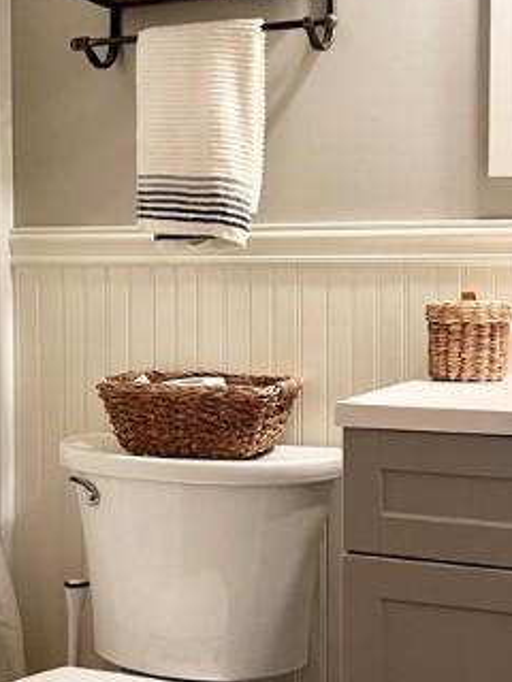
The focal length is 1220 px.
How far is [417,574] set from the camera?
4.83 feet

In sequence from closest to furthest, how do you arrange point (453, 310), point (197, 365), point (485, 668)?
point (485, 668) < point (453, 310) < point (197, 365)

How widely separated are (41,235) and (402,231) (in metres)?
0.68

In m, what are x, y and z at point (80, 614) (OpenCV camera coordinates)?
(-0.30, 0.46, 2.07)

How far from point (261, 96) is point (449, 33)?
12.0 inches

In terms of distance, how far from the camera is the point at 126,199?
2.12 metres

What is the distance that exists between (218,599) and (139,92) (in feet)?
2.64

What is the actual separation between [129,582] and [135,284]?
1.74 ft

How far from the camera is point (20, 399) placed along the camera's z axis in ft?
7.31

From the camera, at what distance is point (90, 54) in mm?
2102

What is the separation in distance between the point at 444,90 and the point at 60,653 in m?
1.21

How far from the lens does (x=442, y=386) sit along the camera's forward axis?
1.72 meters

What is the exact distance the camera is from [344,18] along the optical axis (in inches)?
76.1

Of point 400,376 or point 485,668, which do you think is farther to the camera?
point 400,376

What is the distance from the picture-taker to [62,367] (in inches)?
86.0

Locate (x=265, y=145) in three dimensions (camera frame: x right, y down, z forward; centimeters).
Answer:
(2, -32, 200)

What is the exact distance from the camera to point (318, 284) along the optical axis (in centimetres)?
196

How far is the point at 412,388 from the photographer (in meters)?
1.68

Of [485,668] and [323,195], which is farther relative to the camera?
[323,195]

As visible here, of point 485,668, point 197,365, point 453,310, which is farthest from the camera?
point 197,365

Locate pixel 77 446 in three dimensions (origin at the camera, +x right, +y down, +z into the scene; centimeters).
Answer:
(-28, 17, 193)

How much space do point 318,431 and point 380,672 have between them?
1.81 feet
